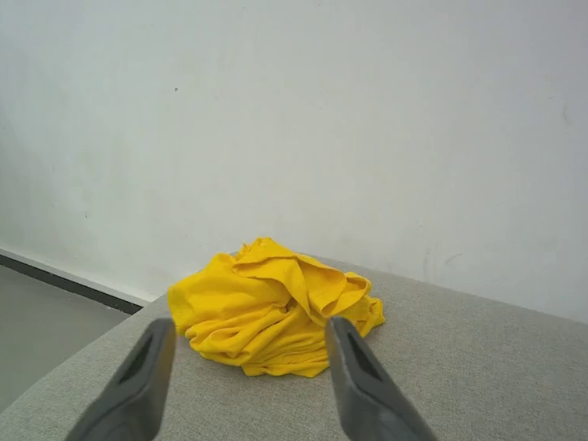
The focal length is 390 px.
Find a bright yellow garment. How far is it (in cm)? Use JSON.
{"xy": [254, 305], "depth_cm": 31.8}
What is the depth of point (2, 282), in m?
1.26
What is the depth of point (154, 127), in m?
0.81
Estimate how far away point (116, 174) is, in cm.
91.9
